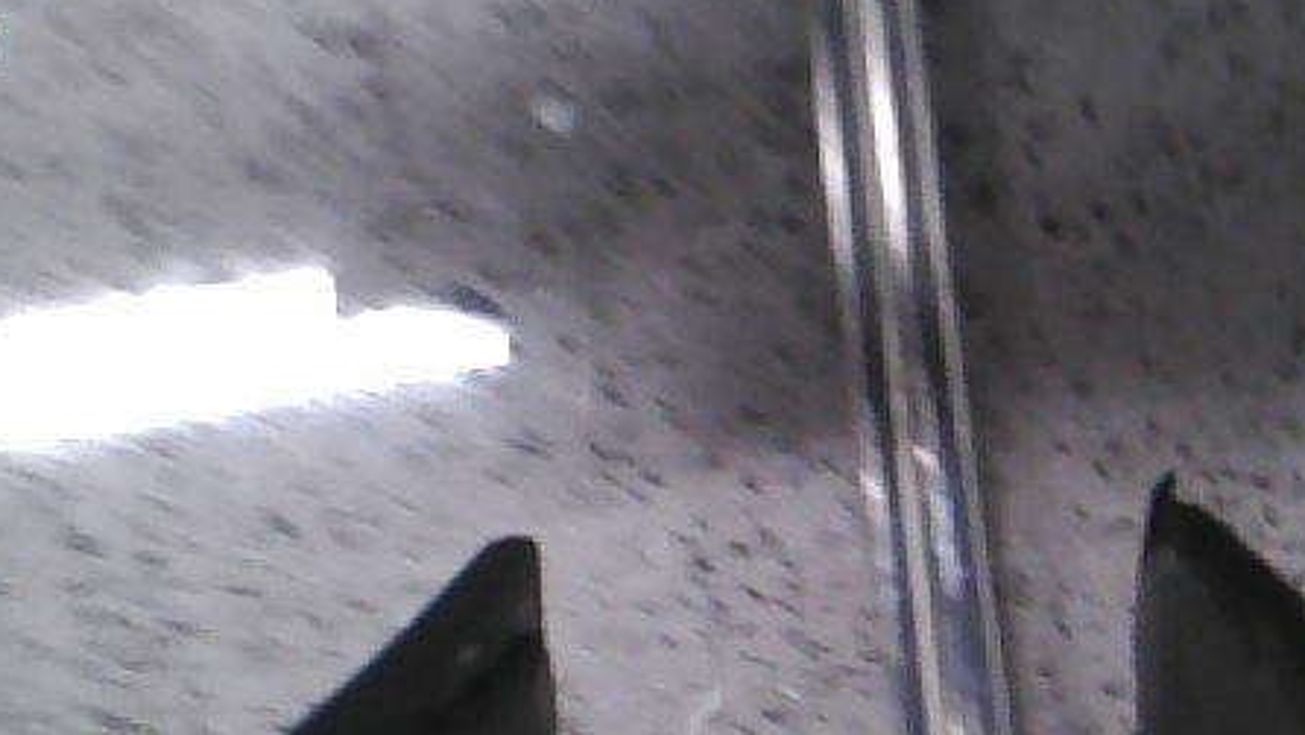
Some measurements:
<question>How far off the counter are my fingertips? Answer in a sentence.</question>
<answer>The fingertips are 4.3 cm off the counter.</answer>
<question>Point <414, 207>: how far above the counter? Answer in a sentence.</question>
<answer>Measured up from the counter, point <414, 207> is at 0.0 cm.</answer>
